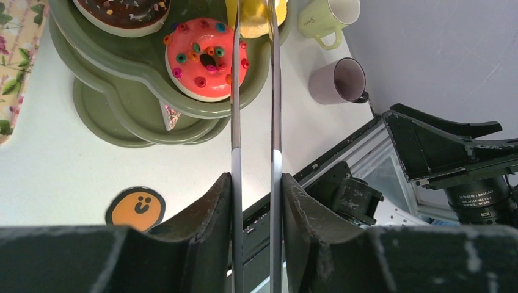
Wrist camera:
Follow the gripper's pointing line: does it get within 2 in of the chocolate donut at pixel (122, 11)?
no
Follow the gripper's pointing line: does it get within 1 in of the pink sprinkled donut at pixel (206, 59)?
no
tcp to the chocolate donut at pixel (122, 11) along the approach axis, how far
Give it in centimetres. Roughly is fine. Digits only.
11
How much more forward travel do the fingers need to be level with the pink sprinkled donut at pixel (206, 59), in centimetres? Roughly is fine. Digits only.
11
